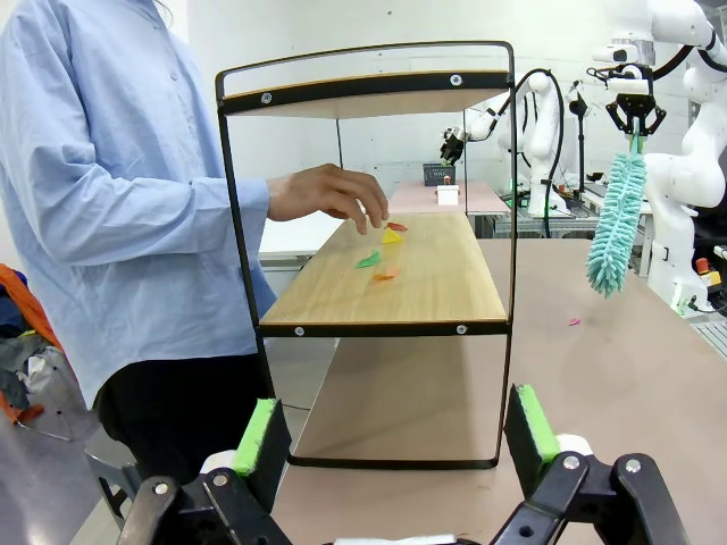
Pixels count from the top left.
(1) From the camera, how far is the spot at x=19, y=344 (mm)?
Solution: 1501 millimetres
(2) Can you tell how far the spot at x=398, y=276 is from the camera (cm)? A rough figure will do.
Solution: 39 centimetres
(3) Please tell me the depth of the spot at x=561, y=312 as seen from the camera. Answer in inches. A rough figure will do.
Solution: 25 inches
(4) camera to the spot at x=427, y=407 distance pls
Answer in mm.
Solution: 455 millimetres
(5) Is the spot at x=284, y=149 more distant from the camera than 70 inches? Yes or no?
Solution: yes
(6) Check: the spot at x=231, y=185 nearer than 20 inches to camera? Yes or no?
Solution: yes
